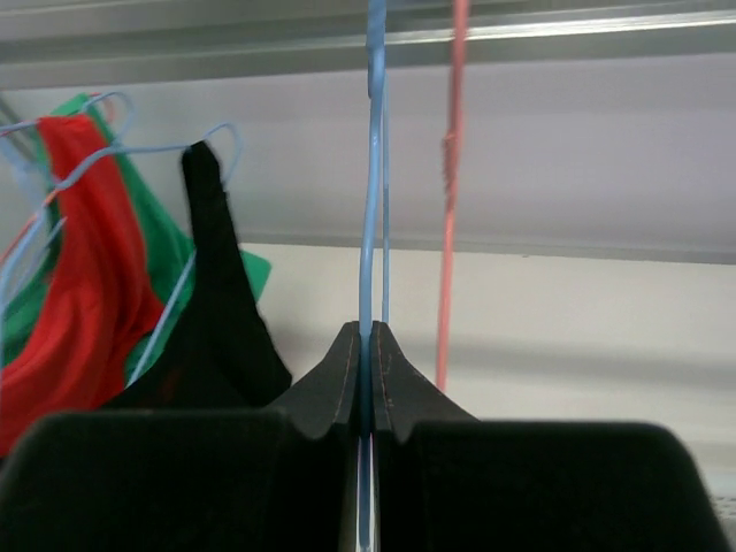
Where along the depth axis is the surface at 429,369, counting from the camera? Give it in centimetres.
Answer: I'd estimate 59.8 centimetres.
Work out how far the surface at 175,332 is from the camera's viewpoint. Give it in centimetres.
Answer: Around 34.5 centimetres.
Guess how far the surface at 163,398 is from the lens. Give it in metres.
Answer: Maybe 0.326 metres.
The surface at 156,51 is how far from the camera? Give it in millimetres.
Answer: Estimated at 347 millimetres.
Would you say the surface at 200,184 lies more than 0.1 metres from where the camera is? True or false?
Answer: true
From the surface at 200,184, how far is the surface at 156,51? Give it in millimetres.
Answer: approx 106 millimetres
